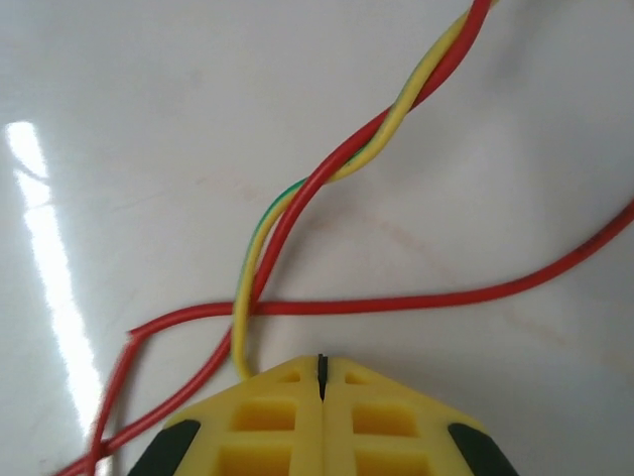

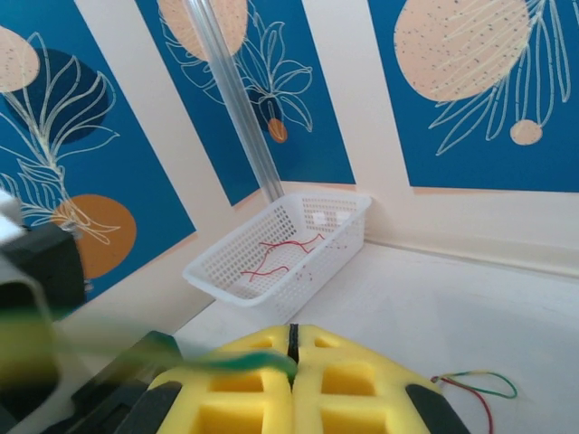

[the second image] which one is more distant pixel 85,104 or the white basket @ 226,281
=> The white basket @ 226,281 is deeper.
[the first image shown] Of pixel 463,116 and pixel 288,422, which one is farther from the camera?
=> Pixel 463,116.
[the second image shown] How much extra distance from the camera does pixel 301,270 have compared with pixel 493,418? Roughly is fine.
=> About 21 cm further away.
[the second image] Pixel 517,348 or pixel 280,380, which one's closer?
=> Pixel 280,380 is closest.
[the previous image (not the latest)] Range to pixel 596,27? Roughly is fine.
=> 10 cm from the camera.
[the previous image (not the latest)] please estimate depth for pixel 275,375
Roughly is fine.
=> That's 8 cm.
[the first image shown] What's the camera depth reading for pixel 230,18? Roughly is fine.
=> 10 cm or so.
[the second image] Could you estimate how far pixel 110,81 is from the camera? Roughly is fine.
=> The depth is 68 cm.
